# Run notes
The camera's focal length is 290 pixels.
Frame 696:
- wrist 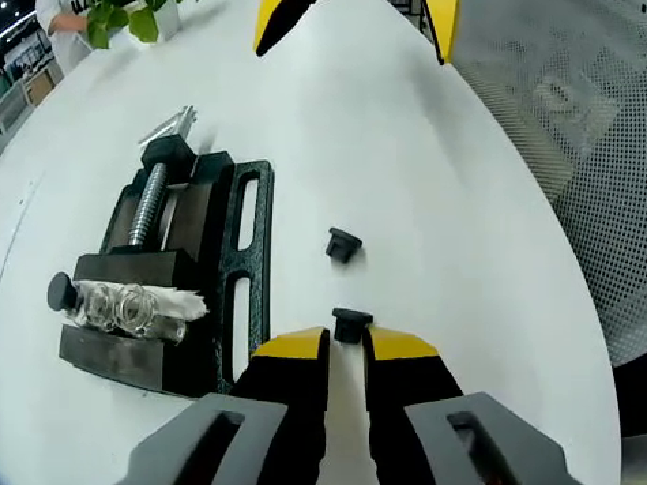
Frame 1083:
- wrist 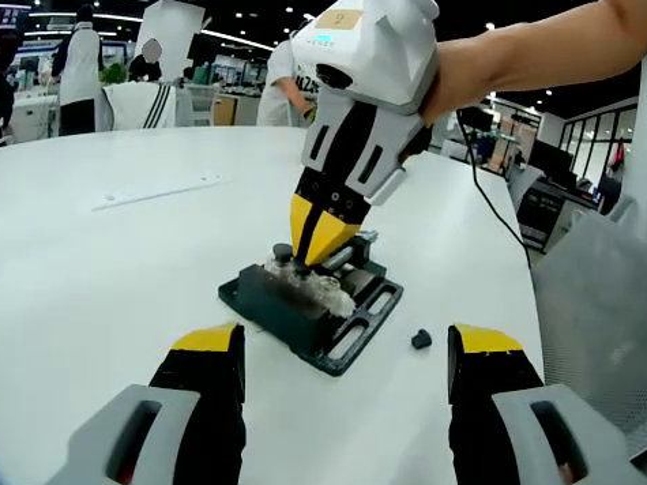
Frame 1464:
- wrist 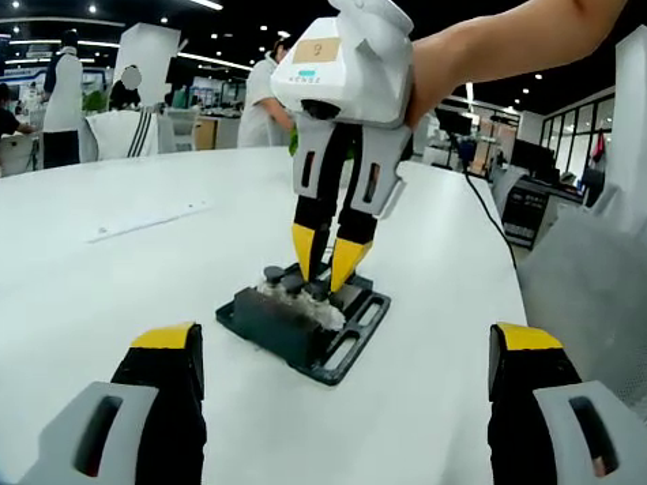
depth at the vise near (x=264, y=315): 9.2 inches
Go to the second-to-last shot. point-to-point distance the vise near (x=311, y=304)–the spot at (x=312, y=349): 1.4 inches
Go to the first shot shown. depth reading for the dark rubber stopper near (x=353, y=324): 5.0 inches
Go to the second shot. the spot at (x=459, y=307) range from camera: 12.6 inches
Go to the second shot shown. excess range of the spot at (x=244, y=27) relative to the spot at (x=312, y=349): 155.3 inches
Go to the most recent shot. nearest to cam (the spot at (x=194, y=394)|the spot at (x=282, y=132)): The spot at (x=194, y=394)
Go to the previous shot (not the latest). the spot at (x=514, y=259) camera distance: 19.0 inches
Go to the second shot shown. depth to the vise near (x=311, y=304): 8.6 inches
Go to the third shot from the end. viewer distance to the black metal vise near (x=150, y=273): 4.4 inches
